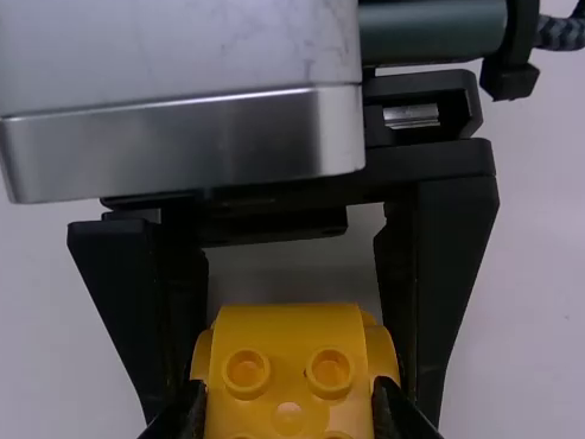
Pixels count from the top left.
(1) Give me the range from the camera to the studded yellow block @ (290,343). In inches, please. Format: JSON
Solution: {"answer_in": 3.8}
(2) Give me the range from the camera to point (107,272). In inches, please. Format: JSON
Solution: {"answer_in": 4.3}
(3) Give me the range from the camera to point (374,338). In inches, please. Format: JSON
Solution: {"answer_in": 4.2}
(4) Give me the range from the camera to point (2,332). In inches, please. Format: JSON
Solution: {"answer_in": 6.4}
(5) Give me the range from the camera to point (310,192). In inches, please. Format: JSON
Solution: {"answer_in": 4.3}
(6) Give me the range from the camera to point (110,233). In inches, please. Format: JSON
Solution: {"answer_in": 4.2}
